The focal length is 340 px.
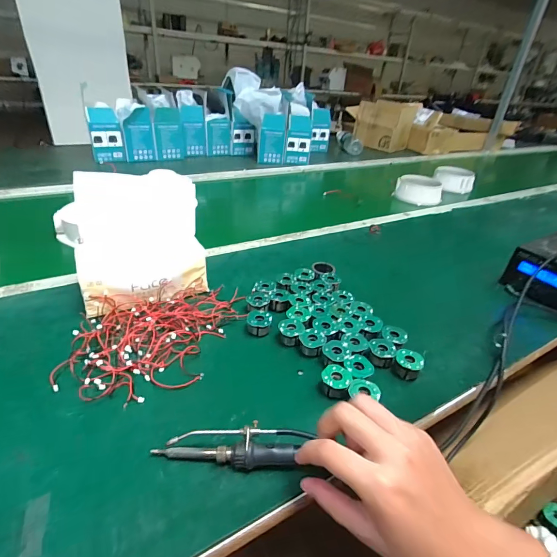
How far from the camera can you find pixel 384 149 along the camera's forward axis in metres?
1.55

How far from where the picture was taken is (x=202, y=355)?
1.306 ft

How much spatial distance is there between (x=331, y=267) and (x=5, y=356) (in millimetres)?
453

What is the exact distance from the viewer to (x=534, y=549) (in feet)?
0.71

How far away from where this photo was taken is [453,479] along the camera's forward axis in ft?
0.76

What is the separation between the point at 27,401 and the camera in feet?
1.10

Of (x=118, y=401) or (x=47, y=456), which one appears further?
(x=118, y=401)

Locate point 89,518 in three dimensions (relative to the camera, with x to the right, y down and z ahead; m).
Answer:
(-0.142, 0.179, 0.254)

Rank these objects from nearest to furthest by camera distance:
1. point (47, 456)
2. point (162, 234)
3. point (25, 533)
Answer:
point (25, 533), point (47, 456), point (162, 234)

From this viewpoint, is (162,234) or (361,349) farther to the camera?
(162,234)

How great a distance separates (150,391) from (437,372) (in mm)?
327

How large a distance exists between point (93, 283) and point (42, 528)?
24.8cm

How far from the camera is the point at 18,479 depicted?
27.5cm

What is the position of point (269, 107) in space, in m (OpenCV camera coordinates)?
(-0.031, -0.558, 1.109)

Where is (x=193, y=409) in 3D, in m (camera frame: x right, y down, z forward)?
(-0.084, 0.131, 0.338)

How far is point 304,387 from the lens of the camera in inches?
14.54

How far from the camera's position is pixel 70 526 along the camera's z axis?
24.9 centimetres

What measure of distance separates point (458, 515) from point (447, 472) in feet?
0.08

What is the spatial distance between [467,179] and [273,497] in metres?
1.17

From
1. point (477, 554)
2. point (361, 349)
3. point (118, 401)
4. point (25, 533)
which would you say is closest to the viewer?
point (477, 554)

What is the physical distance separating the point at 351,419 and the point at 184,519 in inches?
6.02

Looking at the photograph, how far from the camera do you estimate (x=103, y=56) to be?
218.8 centimetres

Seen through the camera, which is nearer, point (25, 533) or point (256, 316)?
point (25, 533)
